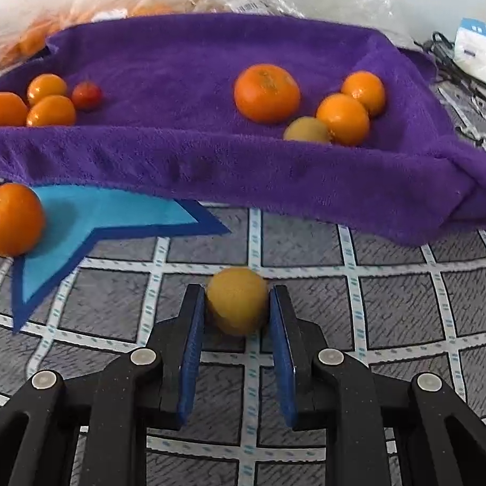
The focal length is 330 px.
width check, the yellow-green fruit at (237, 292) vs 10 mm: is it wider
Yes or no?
yes
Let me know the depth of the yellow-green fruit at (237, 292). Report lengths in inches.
Roughly 4.3 in from the viewpoint.
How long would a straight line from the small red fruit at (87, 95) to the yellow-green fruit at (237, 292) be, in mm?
About 187 mm.
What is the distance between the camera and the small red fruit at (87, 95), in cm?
21.1 cm from the camera.
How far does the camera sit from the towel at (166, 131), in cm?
Maybe 14.5 cm.
